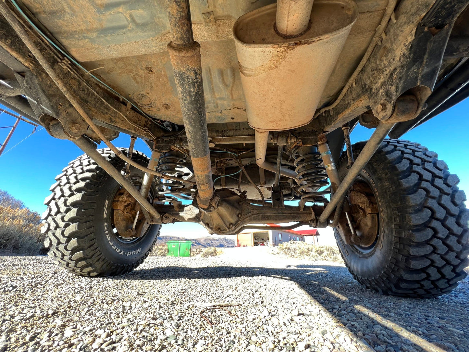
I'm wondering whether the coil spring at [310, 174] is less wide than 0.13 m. Nope.
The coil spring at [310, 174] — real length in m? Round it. 0.3 m.
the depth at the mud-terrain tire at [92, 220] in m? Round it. 1.4 m.
